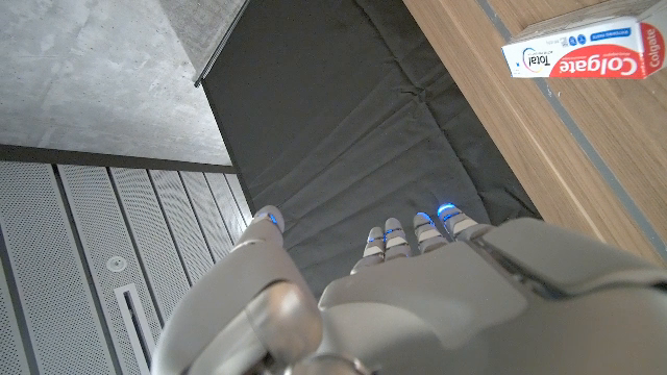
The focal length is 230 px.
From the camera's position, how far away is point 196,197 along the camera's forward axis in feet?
5.407

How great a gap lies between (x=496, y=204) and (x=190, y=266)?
5.108ft

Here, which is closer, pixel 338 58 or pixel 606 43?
pixel 606 43

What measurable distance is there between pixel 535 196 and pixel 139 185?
180.0cm

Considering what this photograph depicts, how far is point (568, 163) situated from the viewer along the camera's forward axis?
312 millimetres

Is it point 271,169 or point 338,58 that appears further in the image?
point 271,169

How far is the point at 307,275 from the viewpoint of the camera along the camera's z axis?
0.884 m

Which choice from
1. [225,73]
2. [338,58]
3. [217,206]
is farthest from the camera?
[217,206]

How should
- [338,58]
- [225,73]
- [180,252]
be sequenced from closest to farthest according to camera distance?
[338,58] < [225,73] < [180,252]

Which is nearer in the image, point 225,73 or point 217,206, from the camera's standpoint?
point 225,73

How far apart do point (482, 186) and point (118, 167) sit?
176.7 cm

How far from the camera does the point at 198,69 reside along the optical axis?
114.2 cm

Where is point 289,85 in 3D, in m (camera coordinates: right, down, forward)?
(-0.174, -0.399, 0.888)

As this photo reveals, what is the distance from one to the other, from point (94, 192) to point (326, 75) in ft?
4.236

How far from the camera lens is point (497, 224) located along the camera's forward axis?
0.611 m

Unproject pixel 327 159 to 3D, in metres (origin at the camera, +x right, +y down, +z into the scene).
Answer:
(-0.024, -0.128, 0.822)

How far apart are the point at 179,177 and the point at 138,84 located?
673mm

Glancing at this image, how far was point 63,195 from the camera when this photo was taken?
1.060m

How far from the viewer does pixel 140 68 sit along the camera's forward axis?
0.998 m

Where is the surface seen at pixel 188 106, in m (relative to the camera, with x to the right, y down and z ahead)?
(-0.829, -0.479, 1.307)

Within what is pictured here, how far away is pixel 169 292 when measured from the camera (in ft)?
4.040

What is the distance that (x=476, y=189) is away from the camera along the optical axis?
2.049ft

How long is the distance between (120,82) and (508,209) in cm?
152.6
